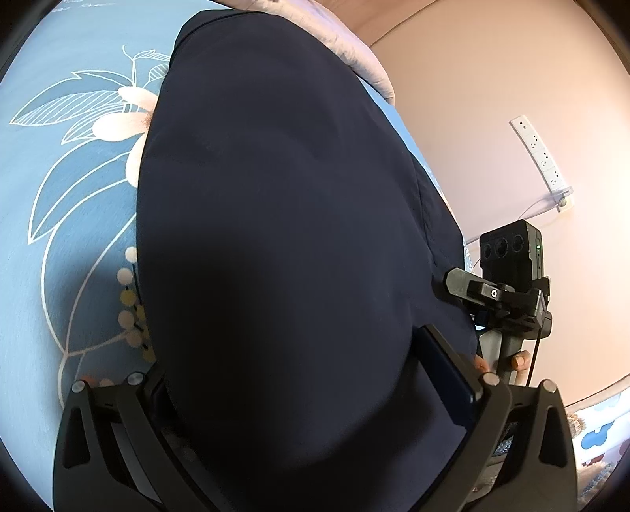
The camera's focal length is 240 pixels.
Along the camera's viewing axis, the surface at (351, 51) is 481 mm out.
Along the camera's viewing axis, the surface at (199, 179) is 85 mm out.
Along the camera's viewing axis, the surface at (453, 95) is 794 mm out.
Along the camera's viewing axis, the surface at (305, 450) is 67 mm out.
Along the camera's viewing axis, the surface at (172, 277) is 72 mm out.
Along the camera's viewing axis, the surface at (365, 374) is 92 mm out.
The z-distance from the camera to the surface at (265, 386) is 70 mm.
The surface at (365, 374) lies at a distance from the surface at (351, 51) of about 721 mm.
